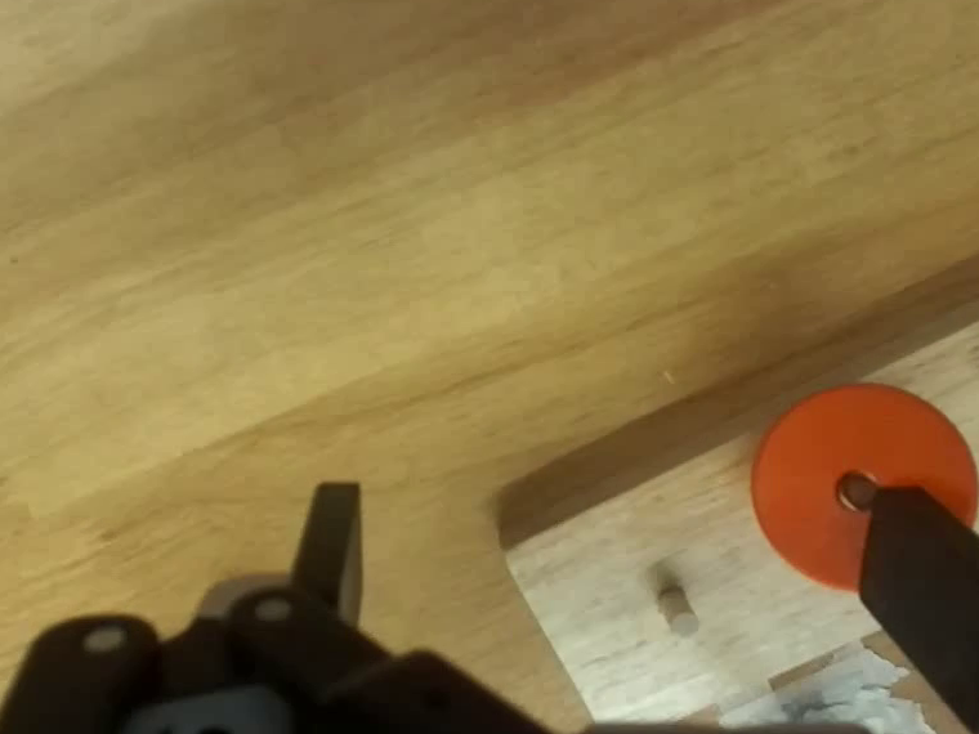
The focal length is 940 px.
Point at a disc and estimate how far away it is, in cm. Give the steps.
Position in the image: (857, 432)
Opposite edges: (764, 531), (953, 425)
Size in pixels = √((953 − 764)² + (531 − 425)²) = 217 px
True size ≈ 3.6 cm
Depth = focal length × true size ÷ size in pixels = 940 × 3.6 ÷ 217 = 15.6 cm
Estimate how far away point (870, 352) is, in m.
0.193
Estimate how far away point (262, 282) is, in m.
0.194
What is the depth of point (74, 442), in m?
0.204
